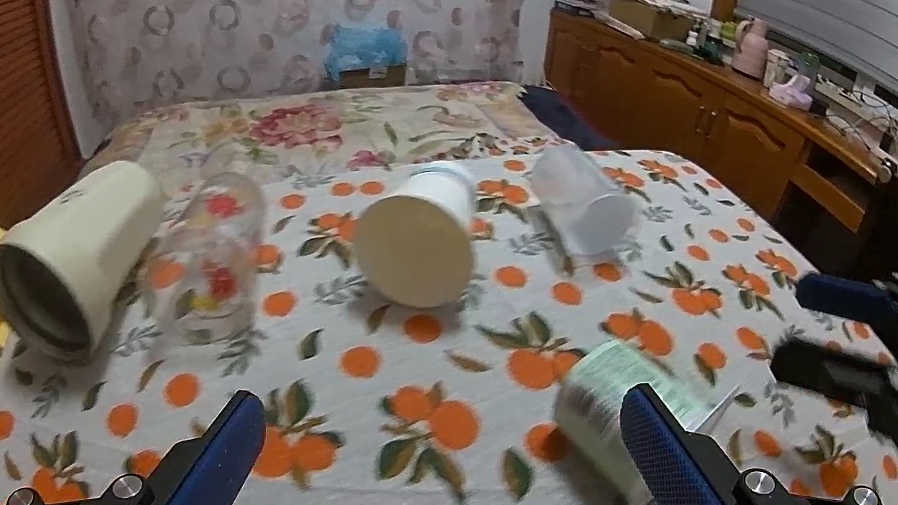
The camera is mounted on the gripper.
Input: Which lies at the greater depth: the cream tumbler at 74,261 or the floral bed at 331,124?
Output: The floral bed, I'd say.
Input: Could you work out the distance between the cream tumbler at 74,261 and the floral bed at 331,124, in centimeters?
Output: Just about 103.9 cm.
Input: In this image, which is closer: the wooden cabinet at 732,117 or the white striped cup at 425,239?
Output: The white striped cup, by the look of it.
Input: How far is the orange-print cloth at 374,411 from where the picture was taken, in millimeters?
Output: It's about 204 mm away.
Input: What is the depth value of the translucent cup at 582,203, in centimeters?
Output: Maybe 27.6 cm.
